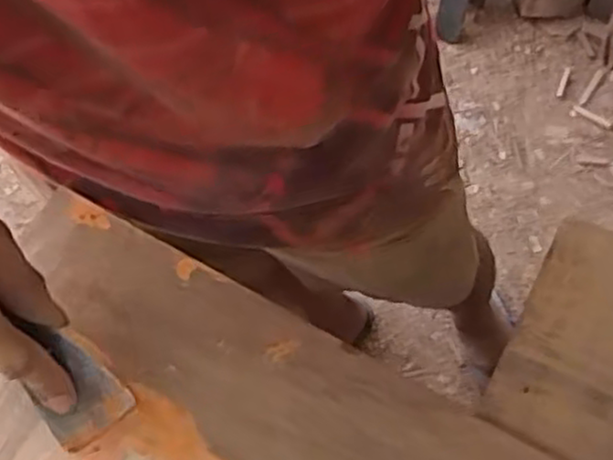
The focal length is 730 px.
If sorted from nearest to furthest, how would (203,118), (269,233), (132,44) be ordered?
1. (132,44)
2. (203,118)
3. (269,233)

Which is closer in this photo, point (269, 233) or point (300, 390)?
point (300, 390)

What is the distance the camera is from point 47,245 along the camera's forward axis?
1.546 feet

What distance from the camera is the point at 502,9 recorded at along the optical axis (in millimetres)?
1424

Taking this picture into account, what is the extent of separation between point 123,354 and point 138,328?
0.057ft

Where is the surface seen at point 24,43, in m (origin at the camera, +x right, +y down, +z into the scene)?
(-0.111, -0.074, 0.299)

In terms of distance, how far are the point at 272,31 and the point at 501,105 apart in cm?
116.9

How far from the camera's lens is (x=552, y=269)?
46.6cm

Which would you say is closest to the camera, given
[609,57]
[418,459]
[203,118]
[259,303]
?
[203,118]

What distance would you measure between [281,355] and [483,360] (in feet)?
2.366

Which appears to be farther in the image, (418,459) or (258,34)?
(418,459)

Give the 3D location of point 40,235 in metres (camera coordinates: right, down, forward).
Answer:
(-0.165, 0.004, 0.473)

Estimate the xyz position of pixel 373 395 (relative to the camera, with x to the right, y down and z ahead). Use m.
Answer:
(0.038, 0.094, 0.414)

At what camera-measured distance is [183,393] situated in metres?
0.429

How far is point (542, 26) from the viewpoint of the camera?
1396mm

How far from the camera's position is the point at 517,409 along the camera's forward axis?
0.441 metres

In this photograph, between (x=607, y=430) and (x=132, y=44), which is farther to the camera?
(x=607, y=430)

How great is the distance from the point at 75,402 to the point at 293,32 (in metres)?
0.241

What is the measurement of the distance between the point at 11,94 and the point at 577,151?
3.950 feet

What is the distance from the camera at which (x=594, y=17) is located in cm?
135.5

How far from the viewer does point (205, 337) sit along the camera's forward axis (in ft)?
1.443

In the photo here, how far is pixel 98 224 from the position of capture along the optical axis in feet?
1.561

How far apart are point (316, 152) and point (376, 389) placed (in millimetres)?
150
